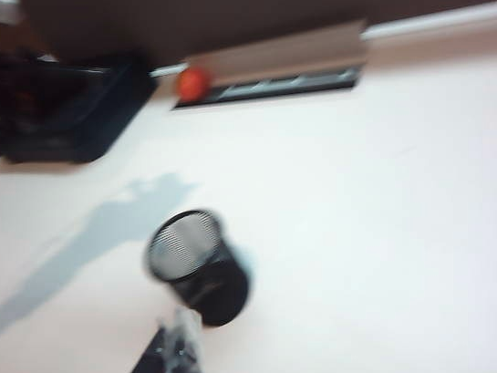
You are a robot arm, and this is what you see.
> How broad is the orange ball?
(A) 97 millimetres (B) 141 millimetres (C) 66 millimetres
C
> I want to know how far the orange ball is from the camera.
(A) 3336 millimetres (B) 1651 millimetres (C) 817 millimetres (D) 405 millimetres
C
